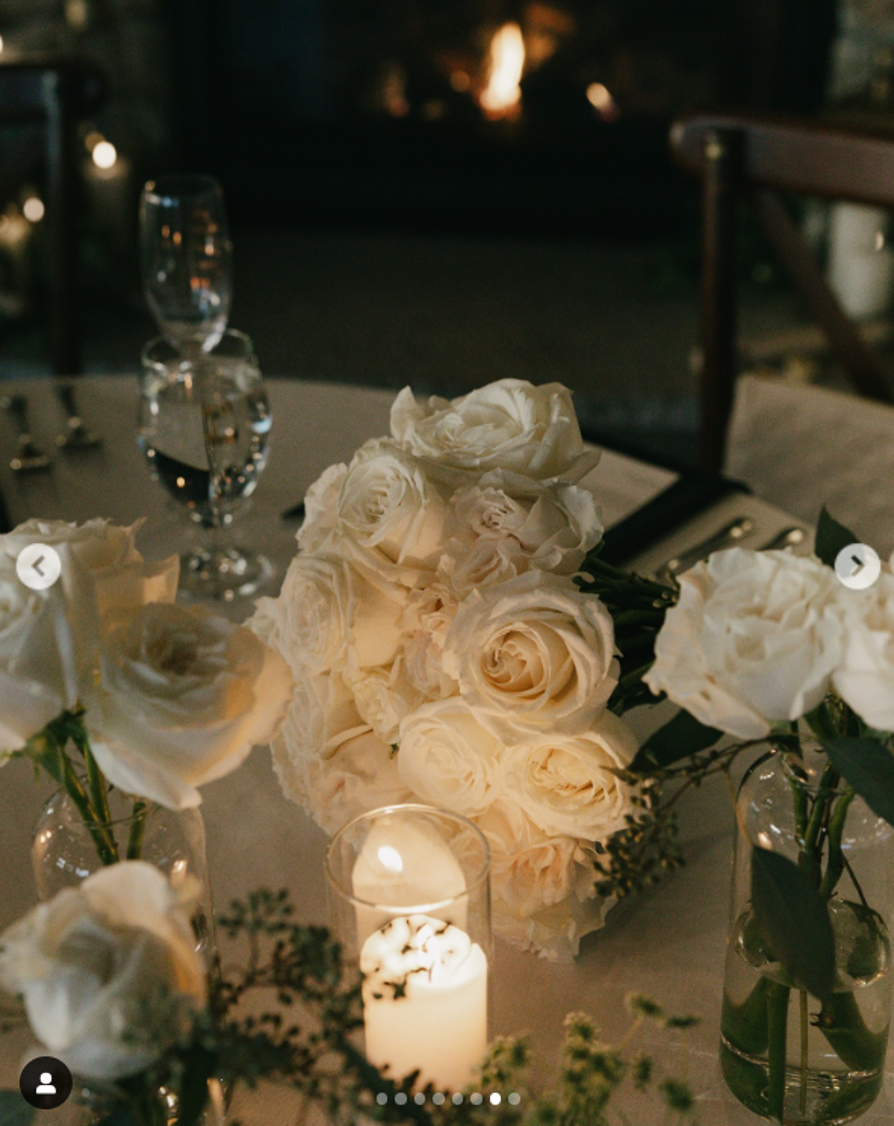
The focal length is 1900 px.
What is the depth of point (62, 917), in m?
0.779
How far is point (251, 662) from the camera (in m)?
0.866
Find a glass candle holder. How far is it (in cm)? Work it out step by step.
Position in the image: (416, 939)
Edges: (398, 805), (437, 1087)
Apparent span = sqrt((437 - 398)^2 + (1087 - 805)^2) = 285 px
Real span ≈ 14.0 cm
Distance from the camera = focal length * real span / apparent span = 1900 * 14.0 / 285 = 93.3 cm
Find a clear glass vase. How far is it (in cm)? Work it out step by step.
Position in the image: (126, 842)
Edges: (37, 825), (207, 875)
Apparent span = sqrt((207 - 37)^2 + (875 - 825)^2) = 177 px
Real span ≈ 9.1 cm
Distance from the camera = focal length * real span / apparent span = 1900 * 9.1 / 177 = 97.7 cm
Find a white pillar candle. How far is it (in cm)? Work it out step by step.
Position in the image: (425, 1001)
Edges: (410, 916), (442, 1090)
Apparent span = sqrt((442 - 410)^2 + (1090 - 916)^2) = 177 px
Real span ≈ 8.7 cm
Distance from the camera = focal length * real span / apparent span = 1900 * 8.7 / 177 = 93.4 cm
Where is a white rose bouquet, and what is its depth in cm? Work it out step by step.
Position in the image: (468, 648)
Edges: (409, 389), (527, 943)
Apparent span = sqrt((527 - 409)^2 + (943 - 389)^2) = 566 px
Real span ≈ 30.5 cm
Distance from the camera = focal length * real span / apparent span = 1900 * 30.5 / 566 = 102.4 cm
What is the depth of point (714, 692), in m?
0.844
